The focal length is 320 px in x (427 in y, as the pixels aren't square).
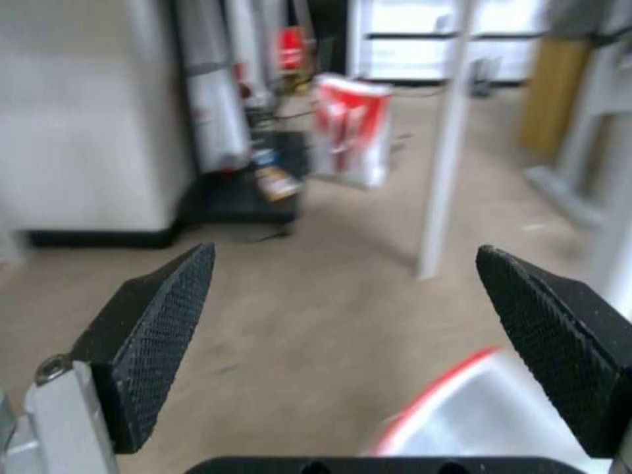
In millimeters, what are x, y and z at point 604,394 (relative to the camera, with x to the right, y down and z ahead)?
(63, 25, 69)

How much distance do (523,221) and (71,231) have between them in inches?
58.42

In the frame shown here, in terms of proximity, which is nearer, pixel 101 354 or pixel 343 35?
pixel 101 354

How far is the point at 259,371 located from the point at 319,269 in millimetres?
313

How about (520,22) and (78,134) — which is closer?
(78,134)

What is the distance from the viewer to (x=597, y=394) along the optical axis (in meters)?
0.071

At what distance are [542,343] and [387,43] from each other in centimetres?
277.2

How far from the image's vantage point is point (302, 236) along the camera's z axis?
1.035 meters

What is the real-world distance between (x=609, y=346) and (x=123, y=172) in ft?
3.393

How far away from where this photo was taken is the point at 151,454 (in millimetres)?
546

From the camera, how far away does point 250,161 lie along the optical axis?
1168 mm

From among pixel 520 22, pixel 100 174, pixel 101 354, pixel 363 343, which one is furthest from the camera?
pixel 520 22

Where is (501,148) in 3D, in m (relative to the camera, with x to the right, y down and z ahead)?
(0.962, -0.353, 1.639)

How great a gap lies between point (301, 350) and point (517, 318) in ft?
2.113

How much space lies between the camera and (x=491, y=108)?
219.1cm

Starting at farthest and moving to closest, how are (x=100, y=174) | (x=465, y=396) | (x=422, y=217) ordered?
(x=422, y=217), (x=100, y=174), (x=465, y=396)

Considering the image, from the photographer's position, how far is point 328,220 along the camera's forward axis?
110.3 centimetres

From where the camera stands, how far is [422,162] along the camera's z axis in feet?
4.890

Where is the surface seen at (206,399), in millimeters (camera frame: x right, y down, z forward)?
(-213, 235, 625)

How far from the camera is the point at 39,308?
0.811 metres

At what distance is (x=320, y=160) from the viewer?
4.318ft

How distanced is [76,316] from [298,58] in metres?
1.920

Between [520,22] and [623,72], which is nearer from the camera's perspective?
[623,72]
